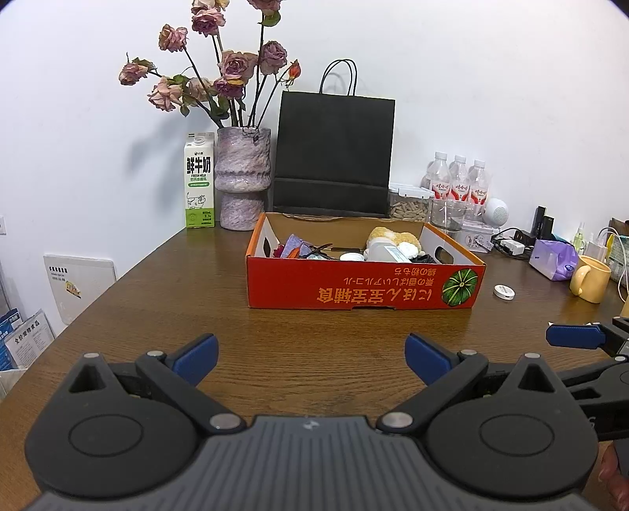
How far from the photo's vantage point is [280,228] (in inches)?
22.14

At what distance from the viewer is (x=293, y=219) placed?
0.558 meters

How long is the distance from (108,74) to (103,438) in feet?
3.397

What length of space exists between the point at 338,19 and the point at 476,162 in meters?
0.539

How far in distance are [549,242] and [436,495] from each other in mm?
756

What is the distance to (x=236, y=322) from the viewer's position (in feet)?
1.120

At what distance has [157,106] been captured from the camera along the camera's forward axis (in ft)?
1.529

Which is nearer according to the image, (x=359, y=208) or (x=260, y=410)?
(x=260, y=410)

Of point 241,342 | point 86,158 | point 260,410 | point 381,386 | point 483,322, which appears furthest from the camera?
point 86,158

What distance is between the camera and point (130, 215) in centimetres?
78.2

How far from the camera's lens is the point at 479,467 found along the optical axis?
38 mm

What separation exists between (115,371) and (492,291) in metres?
0.541

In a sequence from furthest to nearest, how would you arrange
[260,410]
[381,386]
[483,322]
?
1. [483,322]
2. [381,386]
3. [260,410]

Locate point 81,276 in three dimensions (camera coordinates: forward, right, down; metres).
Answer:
(0.856, -0.870, 0.049)

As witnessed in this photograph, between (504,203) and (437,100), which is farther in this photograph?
(504,203)

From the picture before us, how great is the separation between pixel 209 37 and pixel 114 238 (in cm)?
68.7

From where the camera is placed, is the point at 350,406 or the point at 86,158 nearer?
the point at 350,406

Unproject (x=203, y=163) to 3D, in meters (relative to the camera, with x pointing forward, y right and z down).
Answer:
(0.636, -0.258, -0.237)

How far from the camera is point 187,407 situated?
0.206 feet

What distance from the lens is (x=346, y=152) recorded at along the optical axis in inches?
24.05

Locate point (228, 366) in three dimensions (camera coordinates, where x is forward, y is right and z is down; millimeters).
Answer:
(270, -83, 102)

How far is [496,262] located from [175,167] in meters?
0.874

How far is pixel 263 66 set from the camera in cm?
48.4
